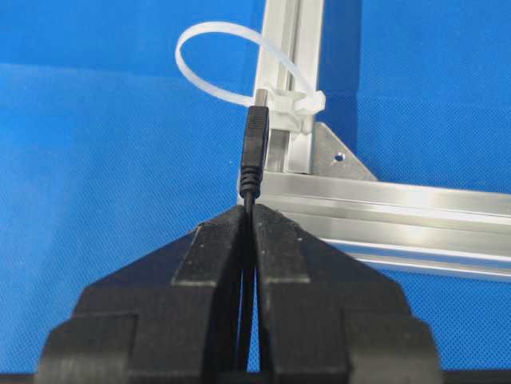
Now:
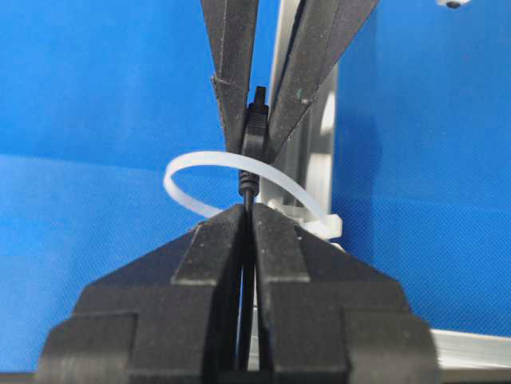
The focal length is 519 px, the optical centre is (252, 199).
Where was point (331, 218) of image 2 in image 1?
[317, 94]
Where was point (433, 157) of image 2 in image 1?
[411, 62]
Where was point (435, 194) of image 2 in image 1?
[412, 93]
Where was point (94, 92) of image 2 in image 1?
[111, 13]
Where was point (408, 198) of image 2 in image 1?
[388, 96]
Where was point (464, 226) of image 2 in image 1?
[436, 118]
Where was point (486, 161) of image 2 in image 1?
[458, 65]
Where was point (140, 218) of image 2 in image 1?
[154, 115]
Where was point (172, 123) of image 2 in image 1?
hidden
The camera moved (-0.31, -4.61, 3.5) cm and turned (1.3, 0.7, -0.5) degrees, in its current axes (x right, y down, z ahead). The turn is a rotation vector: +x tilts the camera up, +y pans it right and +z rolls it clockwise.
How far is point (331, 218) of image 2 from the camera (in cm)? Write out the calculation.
Match in image 1: (317, 94)
Lens distortion: small
With the camera's turn undone = (317, 94) rotated by (-1.3, -0.7, 0.5) degrees = (311, 107)
Parallax in y = 107 − 218 = -111 px
Pixels from centre = 107 − 199 = -92 px
Depth = (focal length × move down − pixels from centre × move ahead) ÷ parallax = (519 × (-4.61) − (-92) × 3.5) ÷ (-111) = (-2392.59 − (-322)) ÷ (-111) = -2070.59 ÷ (-111) = 18.7 cm
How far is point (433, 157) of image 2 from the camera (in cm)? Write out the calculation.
Match in image 1: (411, 62)
Lens distortion: small
With the camera's turn undone = (411, 62) rotated by (-1.3, -0.7, 0.5) degrees = (404, 76)
Parallax in y = 76 − 157 = -81 px
Pixels from centre = 76 − 199 = -123 px
Depth = (focal length × move down − pixels from centre × move ahead) ÷ parallax = (519 × (-4.61) − (-123) × 3.5) ÷ (-81) = (-2392.59 − (-430.5)) ÷ (-81) = -1962.09 ÷ (-81) = 24.2 cm
